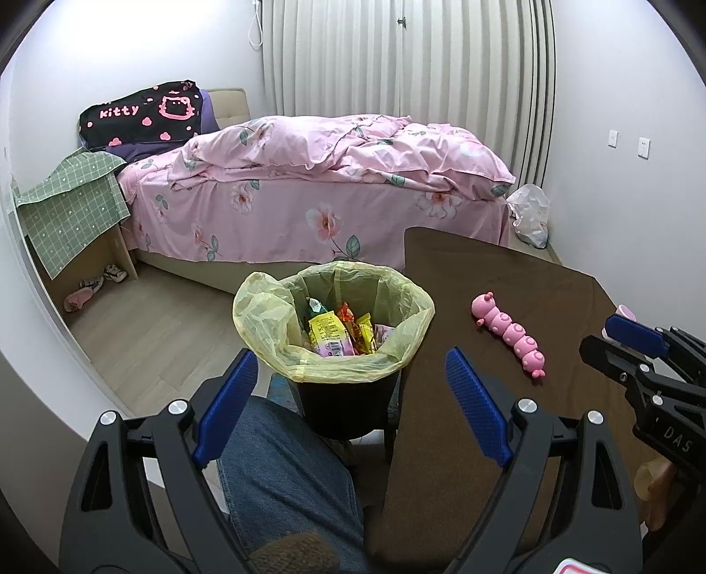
Can you see the brown table? (Y/N) Y
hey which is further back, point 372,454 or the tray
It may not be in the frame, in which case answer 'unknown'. unknown
is there a white plastic bag here
(Y/N) Y
At which pixel can you see a yellow bag, and how far away, in inches? It may not be in the frame, in which case answer 'unknown'. 260,308, 12.3 in
Is point 243,376 in excess of 10 in from the lens? (Y/N) N
